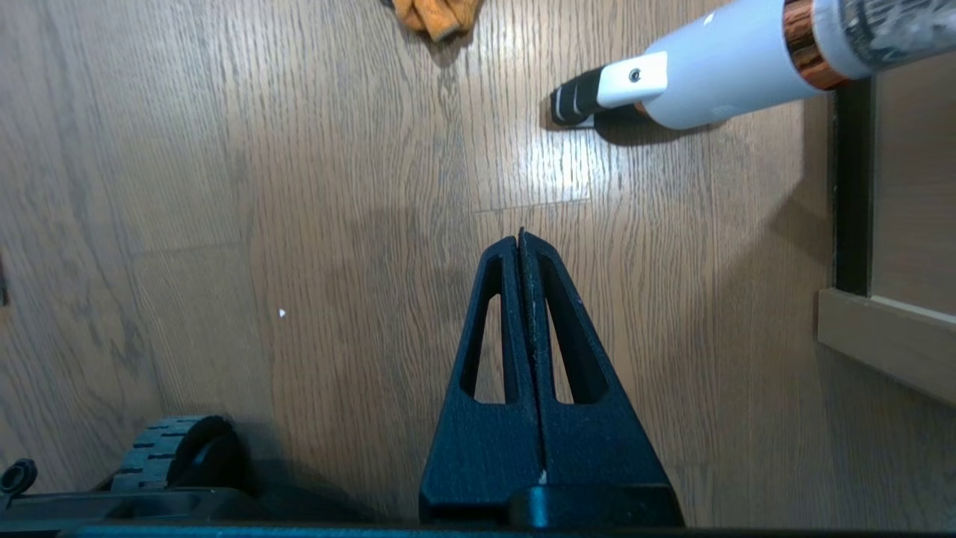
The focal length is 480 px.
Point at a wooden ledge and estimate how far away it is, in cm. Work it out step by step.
Position in the image: (881, 337)
Opposite edges: (881, 371), (899, 302)
Size in the image = √((899 − 881)² + (371 − 302)²) = 71 px
True size ≈ 6.7 cm
Distance from the camera = focal length × true size / size in the image = 480 × 6.7 / 71 = 45.3 cm
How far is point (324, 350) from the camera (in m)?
0.53
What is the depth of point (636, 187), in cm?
50.4
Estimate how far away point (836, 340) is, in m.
0.49
